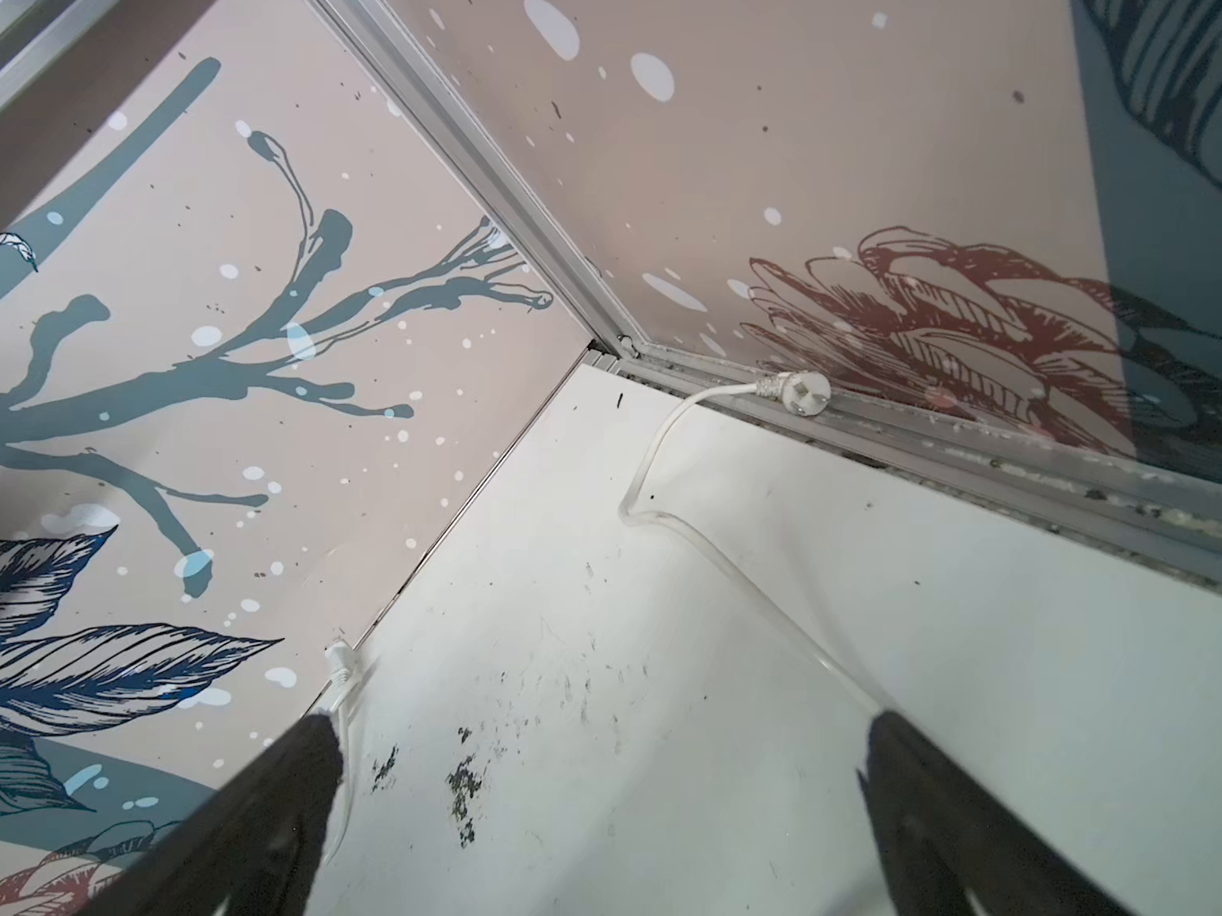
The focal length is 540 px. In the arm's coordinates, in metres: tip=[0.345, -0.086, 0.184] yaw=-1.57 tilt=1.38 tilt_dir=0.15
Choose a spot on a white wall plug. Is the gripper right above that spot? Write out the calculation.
White wall plug: at (800, 392)
Spot straight below the gripper: (901, 908)
Error right in the image ~ 0.036 m, after correcting for the viewing angle (in raw pixels, the point is left of the landing spot)
Error up in the image ~ 0.264 m
Image right, in the arm's axes = (cos(yaw), sin(yaw)) = (cos(-1.57), sin(-1.57)) = (0.001, -1.000)
Image up, in the arm's axes = (-sin(yaw), cos(yaw)) = (1.000, 0.001)
Move = error right * image right + error up * image up = 0.036 * (0.001, -1.000) + 0.264 * (1.000, 0.001) = (0.264, -0.036) m
Goal = tip + move = (0.345, -0.086) + (0.264, -0.036) = (0.609, -0.122) m
Length of the move = sqrt(0.264**2 + (-0.036)**2) = 0.266 m
Lined up (within 0.02 m)? 0.266 >= 0.02, so no
